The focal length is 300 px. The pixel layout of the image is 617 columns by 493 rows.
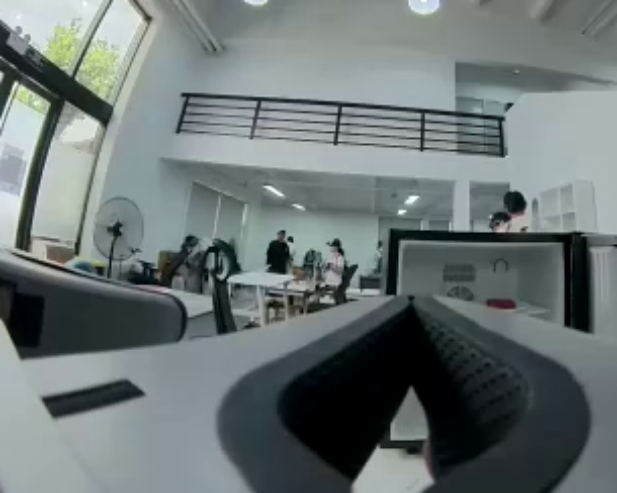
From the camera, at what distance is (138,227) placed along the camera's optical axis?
153.36 inches

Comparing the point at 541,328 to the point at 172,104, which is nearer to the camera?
the point at 541,328

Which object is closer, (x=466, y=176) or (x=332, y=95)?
(x=466, y=176)

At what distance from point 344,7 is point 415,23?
151.3 cm

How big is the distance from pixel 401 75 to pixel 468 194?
8.146 ft

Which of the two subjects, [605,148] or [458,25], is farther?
[458,25]

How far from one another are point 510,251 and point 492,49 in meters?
5.674

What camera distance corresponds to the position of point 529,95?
3.312 meters

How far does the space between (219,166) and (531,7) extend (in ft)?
22.640

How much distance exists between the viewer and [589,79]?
3.582m

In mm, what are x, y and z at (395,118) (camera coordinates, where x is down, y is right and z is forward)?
(-2147, 1402, 4716)

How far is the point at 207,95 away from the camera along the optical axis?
18.195ft

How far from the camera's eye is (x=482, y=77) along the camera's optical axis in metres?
4.512

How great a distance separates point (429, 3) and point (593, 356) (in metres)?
5.353

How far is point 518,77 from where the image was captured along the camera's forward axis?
4292mm

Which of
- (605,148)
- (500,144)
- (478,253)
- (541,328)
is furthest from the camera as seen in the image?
(500,144)

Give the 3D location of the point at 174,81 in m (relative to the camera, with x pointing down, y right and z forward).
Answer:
(-2.894, -2.732, 5.403)

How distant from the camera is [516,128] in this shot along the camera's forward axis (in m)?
3.793

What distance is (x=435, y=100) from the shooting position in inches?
177.25

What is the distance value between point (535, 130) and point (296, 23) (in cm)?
493.2

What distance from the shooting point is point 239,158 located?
17.852 feet

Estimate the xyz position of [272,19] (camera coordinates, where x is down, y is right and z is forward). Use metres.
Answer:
(-4.419, -1.043, 5.237)

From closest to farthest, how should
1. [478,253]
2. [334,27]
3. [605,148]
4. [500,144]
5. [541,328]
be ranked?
[541,328] < [478,253] < [605,148] < [500,144] < [334,27]
